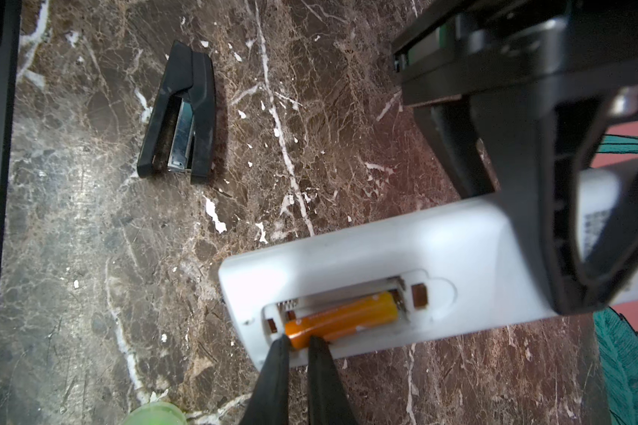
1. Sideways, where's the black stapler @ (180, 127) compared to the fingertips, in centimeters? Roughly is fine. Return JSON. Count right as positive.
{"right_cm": -9}
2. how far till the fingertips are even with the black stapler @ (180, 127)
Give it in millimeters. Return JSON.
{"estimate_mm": 142}
